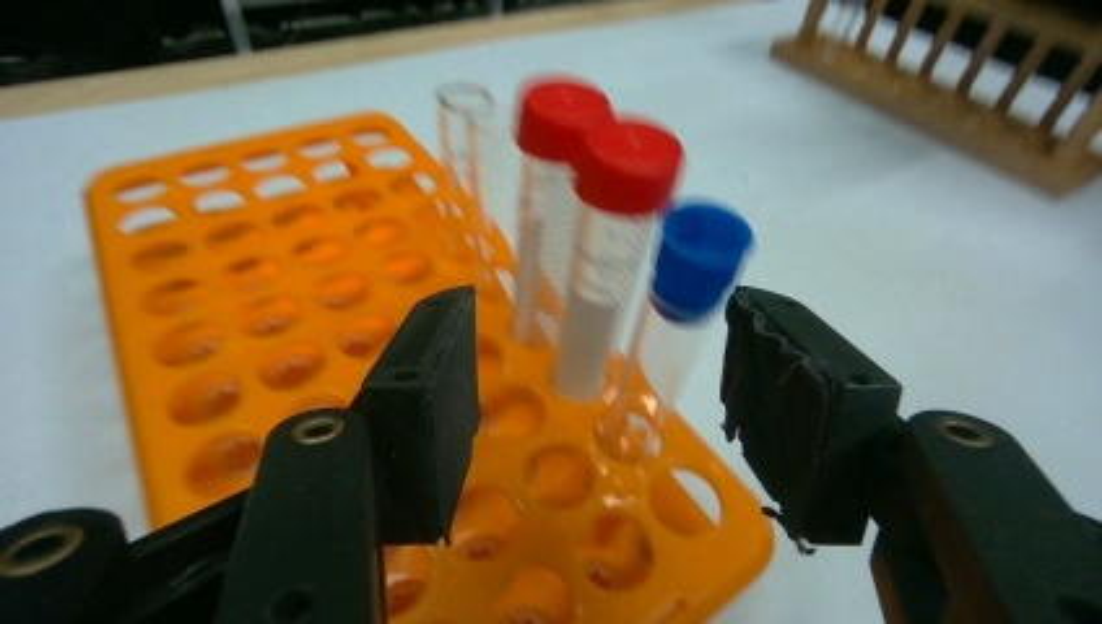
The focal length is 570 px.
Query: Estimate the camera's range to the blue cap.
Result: 103 mm
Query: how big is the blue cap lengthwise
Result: 23 mm
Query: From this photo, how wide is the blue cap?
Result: 14 mm
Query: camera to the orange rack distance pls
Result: 198 mm
